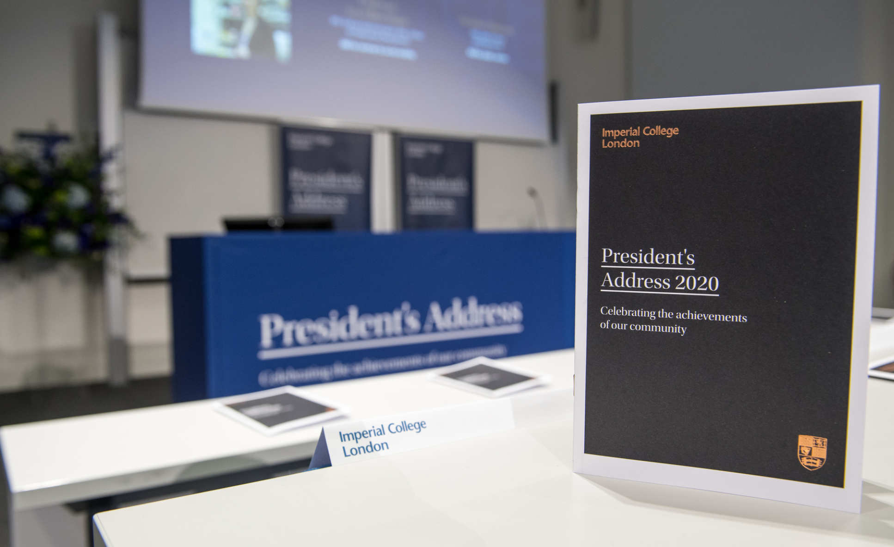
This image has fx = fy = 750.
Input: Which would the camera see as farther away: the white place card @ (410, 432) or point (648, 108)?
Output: white place card @ (410, 432)
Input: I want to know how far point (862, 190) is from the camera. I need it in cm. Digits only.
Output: 60.4
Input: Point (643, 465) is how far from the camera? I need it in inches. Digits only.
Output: 26.5
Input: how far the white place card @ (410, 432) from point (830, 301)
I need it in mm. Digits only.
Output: 409
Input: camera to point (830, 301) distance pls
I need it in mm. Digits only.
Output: 618
